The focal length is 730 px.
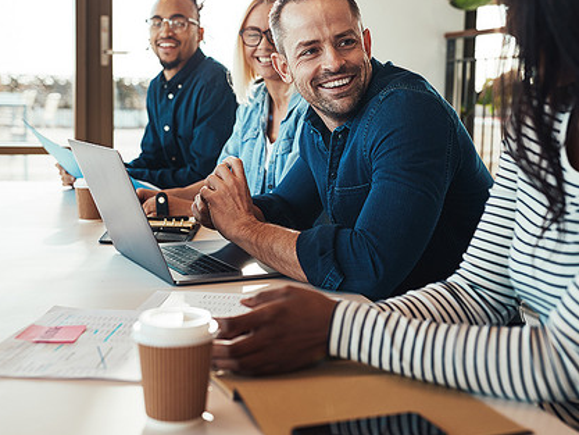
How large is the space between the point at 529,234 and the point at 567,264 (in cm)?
9

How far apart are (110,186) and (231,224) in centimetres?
25

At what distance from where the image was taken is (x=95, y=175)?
1527mm

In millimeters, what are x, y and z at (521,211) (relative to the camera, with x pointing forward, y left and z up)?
(1002, -319, 8)

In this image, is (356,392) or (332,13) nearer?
(356,392)

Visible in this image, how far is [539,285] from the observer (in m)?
0.94

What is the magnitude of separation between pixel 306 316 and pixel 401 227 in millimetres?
513

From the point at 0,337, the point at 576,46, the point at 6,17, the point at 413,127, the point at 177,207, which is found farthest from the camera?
the point at 6,17

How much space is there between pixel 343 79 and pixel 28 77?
313 centimetres

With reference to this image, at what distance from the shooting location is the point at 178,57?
10.7ft

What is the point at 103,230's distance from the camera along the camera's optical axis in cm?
180

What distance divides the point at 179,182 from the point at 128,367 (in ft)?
6.70

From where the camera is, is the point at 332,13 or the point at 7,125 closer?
the point at 332,13

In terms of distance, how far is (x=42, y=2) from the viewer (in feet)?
13.6

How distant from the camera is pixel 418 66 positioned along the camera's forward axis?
4467 millimetres

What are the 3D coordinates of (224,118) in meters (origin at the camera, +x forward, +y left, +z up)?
(3.07, 0.27, 0.41)

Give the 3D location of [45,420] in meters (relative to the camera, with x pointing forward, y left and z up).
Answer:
(0.74, 0.24, -0.20)

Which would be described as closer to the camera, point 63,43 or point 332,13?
point 332,13

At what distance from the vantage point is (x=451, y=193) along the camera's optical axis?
1608 millimetres

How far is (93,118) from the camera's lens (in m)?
4.27

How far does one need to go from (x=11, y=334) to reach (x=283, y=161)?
1.34 meters

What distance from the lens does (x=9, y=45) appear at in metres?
4.19

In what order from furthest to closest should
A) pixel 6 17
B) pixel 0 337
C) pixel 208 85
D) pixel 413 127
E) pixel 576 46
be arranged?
pixel 6 17
pixel 208 85
pixel 413 127
pixel 0 337
pixel 576 46
